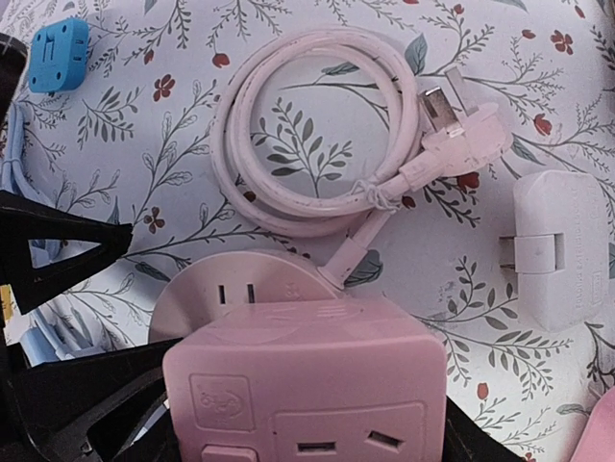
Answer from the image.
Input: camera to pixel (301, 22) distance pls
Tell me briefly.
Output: Close to 0.155 m.
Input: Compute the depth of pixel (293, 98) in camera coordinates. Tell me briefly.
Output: It's roughly 0.154 m from the lens.
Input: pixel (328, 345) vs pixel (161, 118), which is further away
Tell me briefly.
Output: Pixel (161, 118) is deeper.
